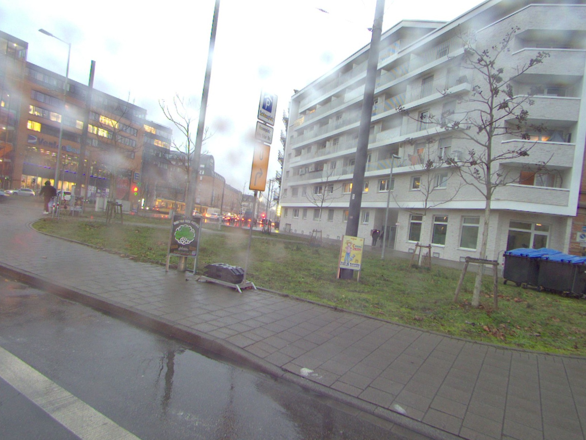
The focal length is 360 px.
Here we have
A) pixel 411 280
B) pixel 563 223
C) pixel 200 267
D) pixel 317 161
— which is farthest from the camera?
pixel 317 161

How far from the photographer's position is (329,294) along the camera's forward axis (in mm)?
7818

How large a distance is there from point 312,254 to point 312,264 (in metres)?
4.35

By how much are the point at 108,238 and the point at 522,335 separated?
12475 millimetres

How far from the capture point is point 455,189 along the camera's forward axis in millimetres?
27264

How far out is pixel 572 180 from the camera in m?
22.6

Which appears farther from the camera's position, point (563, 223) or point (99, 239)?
point (563, 223)

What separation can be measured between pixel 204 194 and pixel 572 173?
2491 centimetres

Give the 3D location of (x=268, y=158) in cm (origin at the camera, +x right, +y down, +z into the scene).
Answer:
(-49, -117, 729)

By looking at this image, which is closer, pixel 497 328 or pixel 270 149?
pixel 497 328

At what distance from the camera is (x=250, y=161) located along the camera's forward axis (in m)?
7.27

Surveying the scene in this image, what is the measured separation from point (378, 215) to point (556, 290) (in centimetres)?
2428

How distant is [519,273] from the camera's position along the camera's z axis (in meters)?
14.0

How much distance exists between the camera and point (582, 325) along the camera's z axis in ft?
25.0

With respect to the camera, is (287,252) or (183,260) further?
(287,252)

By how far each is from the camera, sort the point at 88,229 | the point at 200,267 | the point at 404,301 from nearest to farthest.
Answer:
the point at 404,301 → the point at 200,267 → the point at 88,229

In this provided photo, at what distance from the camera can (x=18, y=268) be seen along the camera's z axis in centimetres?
692

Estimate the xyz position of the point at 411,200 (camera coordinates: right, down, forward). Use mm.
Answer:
(10262, -1669, 31480)

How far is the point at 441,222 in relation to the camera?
2909cm

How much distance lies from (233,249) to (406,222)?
860 inches

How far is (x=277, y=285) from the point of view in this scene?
8204mm

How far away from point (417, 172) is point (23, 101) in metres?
83.5

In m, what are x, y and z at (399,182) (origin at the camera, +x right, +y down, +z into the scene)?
(9.72, -3.33, 33.22)
